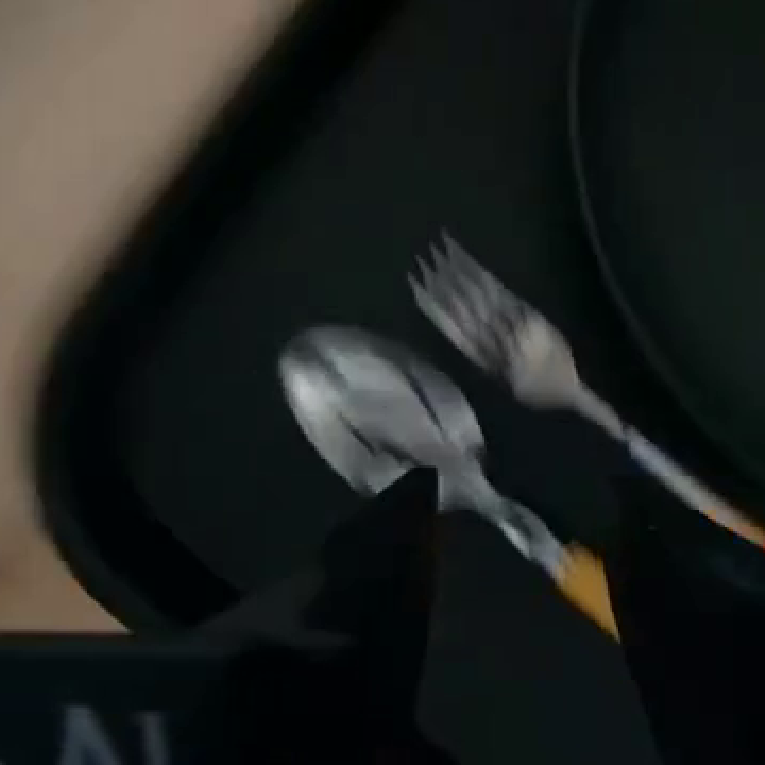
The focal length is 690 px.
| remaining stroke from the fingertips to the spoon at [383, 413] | 100 millimeters. |
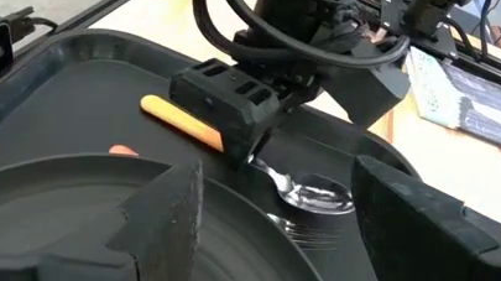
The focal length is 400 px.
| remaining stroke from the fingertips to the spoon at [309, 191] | 184 millimeters. |
